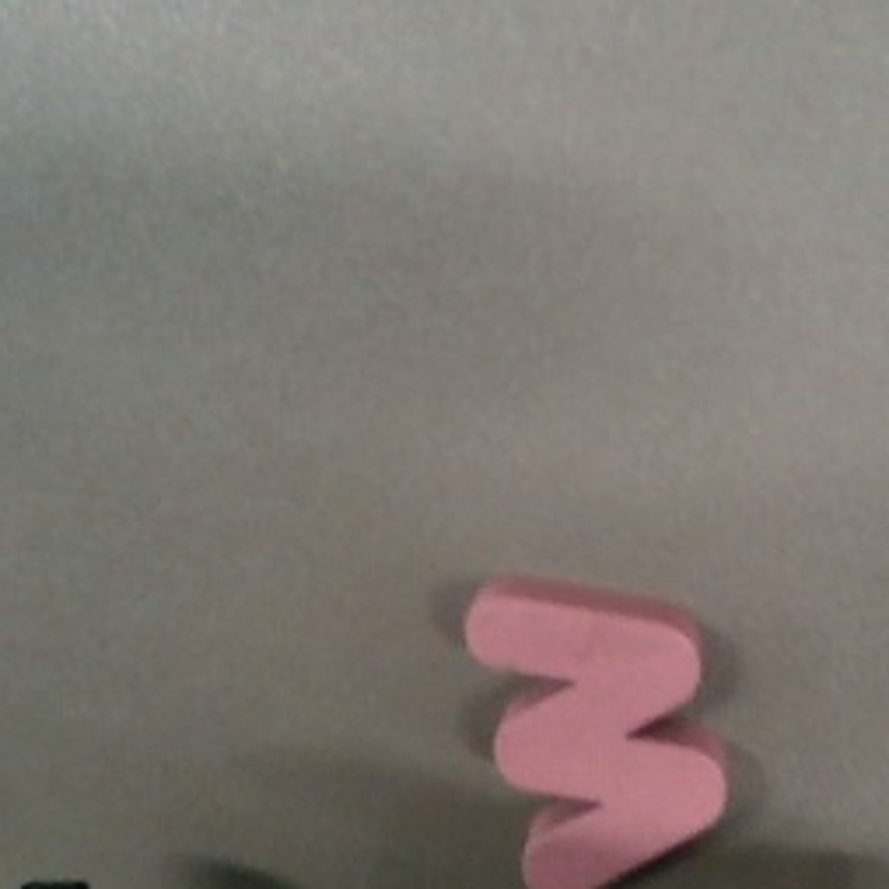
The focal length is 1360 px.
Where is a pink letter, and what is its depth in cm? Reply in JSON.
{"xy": [628, 656], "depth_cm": 14.3}
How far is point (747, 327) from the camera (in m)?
0.143
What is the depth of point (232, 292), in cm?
14.8
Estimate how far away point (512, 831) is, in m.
0.156
